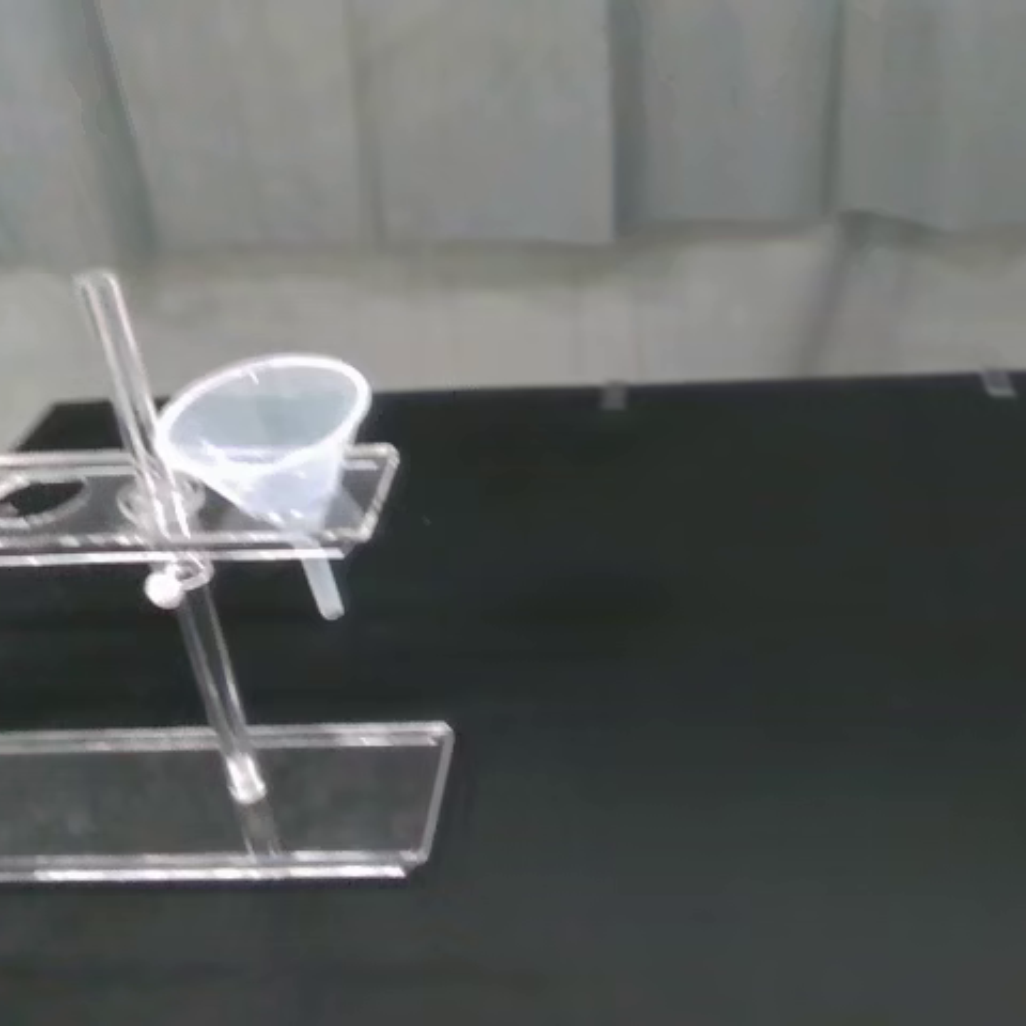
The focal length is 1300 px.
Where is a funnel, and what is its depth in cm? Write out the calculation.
Position in the image: (263, 439)
Opposite edges: (192, 387), (345, 463)
Size in the image = sqrt((345 - 192)^2 + (463 - 387)^2) = 171 px
Physical size: about 7.5 cm
Depth = focal length * physical size / size in the image = 1300 * 7.5 / 171 = 57.0 cm
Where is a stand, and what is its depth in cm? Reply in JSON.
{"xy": [191, 772], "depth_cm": 69.5}
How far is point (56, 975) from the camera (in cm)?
59.4
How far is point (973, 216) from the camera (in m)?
1.31
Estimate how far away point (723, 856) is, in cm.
62.9
